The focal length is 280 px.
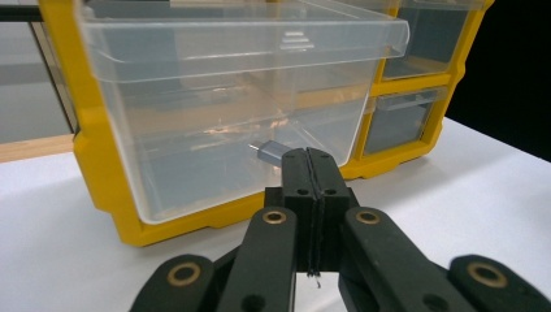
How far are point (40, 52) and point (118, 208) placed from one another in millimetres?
1233

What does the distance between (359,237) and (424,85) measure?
12.29 inches

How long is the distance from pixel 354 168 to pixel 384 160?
48 mm

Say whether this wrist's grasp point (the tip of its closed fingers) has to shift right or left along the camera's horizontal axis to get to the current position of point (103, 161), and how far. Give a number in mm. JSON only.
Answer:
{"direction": "left", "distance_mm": 122}

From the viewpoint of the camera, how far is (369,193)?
327mm

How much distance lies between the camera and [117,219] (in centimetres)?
21.1

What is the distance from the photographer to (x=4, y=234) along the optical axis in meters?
0.249

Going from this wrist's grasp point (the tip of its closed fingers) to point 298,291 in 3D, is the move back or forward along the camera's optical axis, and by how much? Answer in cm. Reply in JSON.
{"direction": "forward", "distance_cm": 10.6}

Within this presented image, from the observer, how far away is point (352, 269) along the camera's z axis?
7.2cm

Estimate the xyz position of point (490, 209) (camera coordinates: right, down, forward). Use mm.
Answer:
(241, 60, 314)

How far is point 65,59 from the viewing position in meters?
0.151

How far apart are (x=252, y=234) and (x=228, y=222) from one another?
0.211 meters

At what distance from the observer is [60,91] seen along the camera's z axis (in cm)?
115.1

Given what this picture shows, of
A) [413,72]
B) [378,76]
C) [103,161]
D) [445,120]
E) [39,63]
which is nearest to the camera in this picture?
[103,161]

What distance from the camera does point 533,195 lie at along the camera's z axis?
0.340m

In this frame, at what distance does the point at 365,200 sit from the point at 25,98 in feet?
4.476

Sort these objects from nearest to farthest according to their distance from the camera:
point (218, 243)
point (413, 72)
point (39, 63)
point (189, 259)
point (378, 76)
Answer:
point (189, 259)
point (218, 243)
point (378, 76)
point (413, 72)
point (39, 63)

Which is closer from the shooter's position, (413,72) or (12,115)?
(413,72)

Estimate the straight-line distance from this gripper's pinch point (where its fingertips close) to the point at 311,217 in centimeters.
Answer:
3.3

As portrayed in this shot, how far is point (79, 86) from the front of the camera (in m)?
0.160

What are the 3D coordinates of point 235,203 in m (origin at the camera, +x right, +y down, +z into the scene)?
(-0.037, 0.044, 0.263)

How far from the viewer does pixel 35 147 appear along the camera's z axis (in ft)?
1.304

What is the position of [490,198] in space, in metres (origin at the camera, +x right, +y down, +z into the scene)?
(0.255, 0.050, 0.332)

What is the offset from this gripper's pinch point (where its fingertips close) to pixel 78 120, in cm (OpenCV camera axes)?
(-13.0, -2.9, 5.7)

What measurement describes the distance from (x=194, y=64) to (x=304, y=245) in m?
0.060

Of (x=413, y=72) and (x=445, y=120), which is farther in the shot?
(x=445, y=120)

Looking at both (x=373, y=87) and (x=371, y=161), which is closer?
(x=373, y=87)
